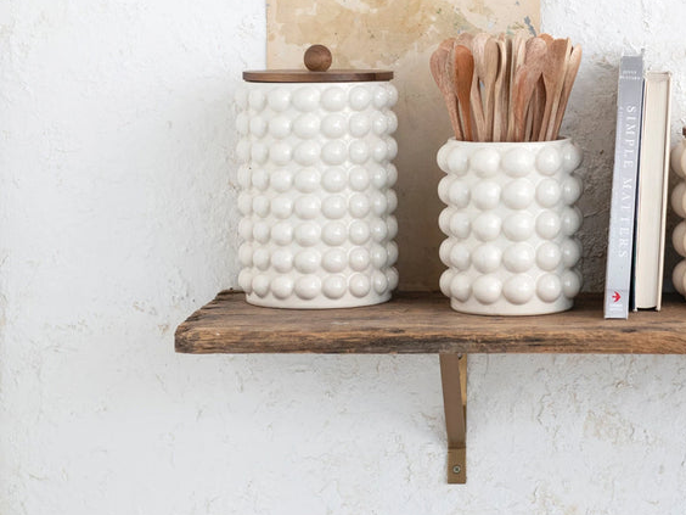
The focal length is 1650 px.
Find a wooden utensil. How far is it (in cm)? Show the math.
Pixel: (527, 85)
Edge pixels: (515, 140), (537, 37)
Apparent size = sqrt((537 - 515)^2 + (140 - 37)^2) = 105 px
True size ≈ 9.4 cm
Distance = focal length * true size / apparent size = 1650 * 9.4 / 105 = 147.7 cm
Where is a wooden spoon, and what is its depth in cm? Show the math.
Pixel: (512, 78)
Edge pixels: (510, 140), (518, 31)
Apparent size = sqrt((518 - 510)^2 + (140 - 31)^2) = 109 px
True size ≈ 9.8 cm
Distance = focal length * true size / apparent size = 1650 * 9.8 / 109 = 148.3 cm
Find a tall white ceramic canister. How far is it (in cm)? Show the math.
Pixel: (316, 186)
Edge pixels: (316, 45), (319, 306)
Apparent size = sqrt((319 - 316)^2 + (306 - 45)^2) = 261 px
True size ≈ 23.6 cm
Distance = focal length * true size / apparent size = 1650 * 23.6 / 261 = 149.2 cm
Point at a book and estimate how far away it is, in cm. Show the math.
Pixel: (624, 188)
Edge pixels: (614, 317), (631, 54)
Apparent size = sqrt((631 - 614)^2 + (317 - 54)^2) = 264 px
True size ≈ 23.2 cm
Distance = focal length * true size / apparent size = 1650 * 23.2 / 264 = 145.0 cm
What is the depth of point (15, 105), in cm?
161.1
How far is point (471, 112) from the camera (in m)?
1.488
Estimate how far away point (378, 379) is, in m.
1.612
